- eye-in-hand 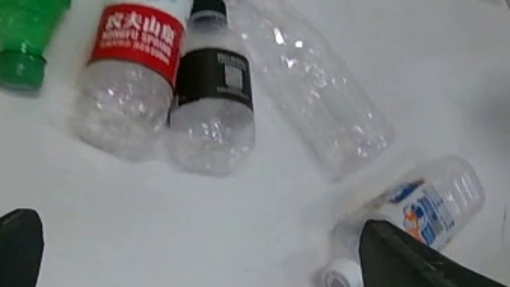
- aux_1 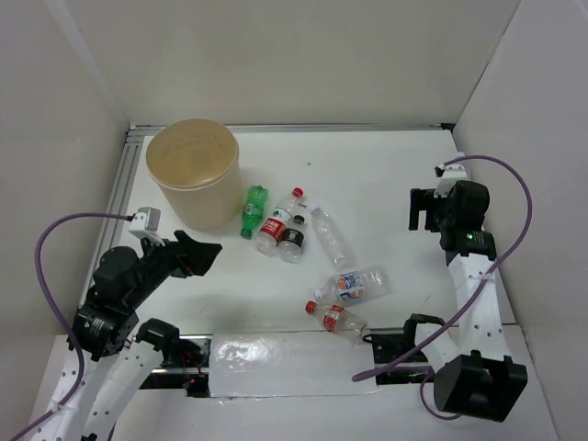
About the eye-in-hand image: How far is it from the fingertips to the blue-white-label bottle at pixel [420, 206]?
37.7 centimetres

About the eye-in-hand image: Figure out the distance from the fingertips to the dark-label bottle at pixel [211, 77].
27.8 centimetres

